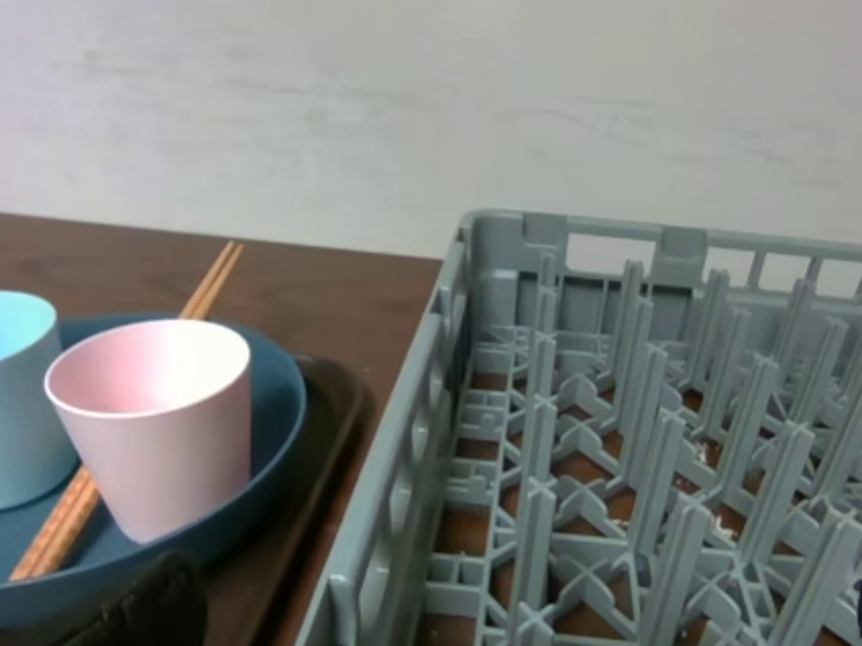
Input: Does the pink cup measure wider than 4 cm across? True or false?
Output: true
